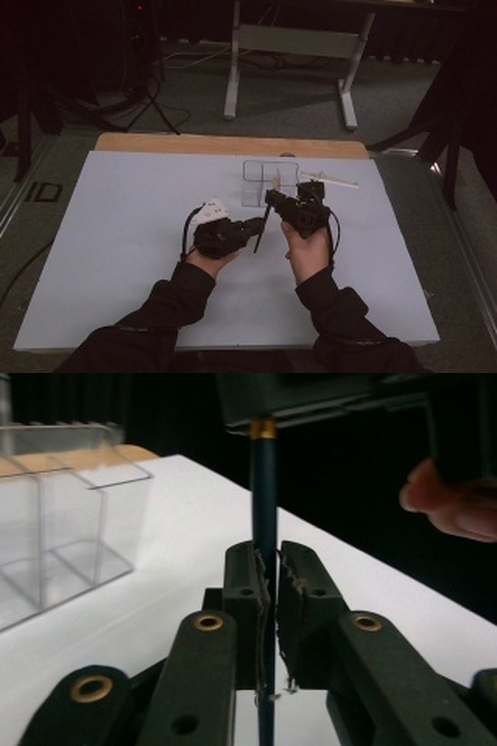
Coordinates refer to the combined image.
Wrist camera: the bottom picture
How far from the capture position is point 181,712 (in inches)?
1.85

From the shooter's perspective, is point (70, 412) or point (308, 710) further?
point (70, 412)

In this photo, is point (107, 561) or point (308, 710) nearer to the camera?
point (308, 710)

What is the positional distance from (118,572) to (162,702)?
9.32 inches

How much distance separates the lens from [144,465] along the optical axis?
473 millimetres

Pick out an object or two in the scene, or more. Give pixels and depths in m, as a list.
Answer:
- dark blue handle (264, 490): 0.096 m

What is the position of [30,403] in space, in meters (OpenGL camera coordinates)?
(-1.283, 0.919, -1.919)

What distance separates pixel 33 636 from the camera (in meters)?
0.204

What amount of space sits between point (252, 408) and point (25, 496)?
0.444 ft

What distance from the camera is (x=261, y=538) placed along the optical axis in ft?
0.311

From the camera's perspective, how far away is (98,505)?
21.1cm

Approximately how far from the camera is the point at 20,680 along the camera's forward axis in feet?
0.591

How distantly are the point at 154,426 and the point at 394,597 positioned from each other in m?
1.311

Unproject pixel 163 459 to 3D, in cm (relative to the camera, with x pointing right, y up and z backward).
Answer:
(-13.0, 15.3, -51.1)

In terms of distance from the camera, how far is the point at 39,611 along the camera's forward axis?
0.216m

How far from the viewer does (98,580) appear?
25.1 centimetres

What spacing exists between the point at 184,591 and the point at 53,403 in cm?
231.7

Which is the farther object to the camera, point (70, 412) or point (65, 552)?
point (70, 412)
